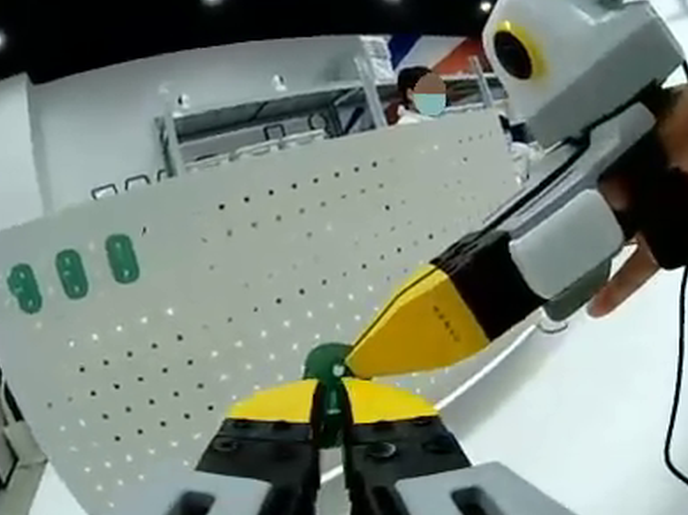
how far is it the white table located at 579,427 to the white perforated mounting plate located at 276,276 37.0 centimeters
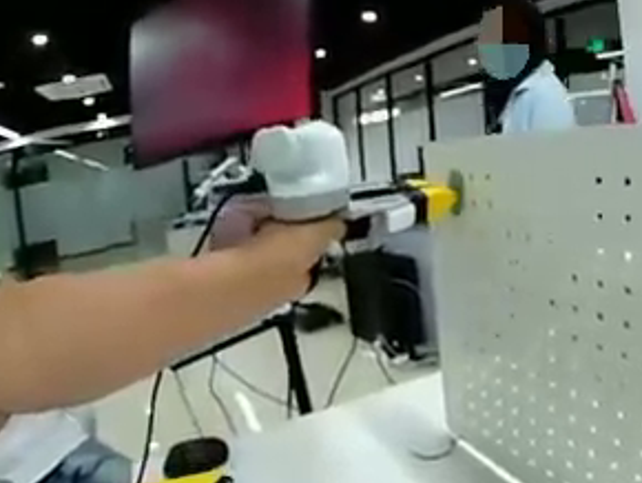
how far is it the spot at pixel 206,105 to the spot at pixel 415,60 491.4 centimeters
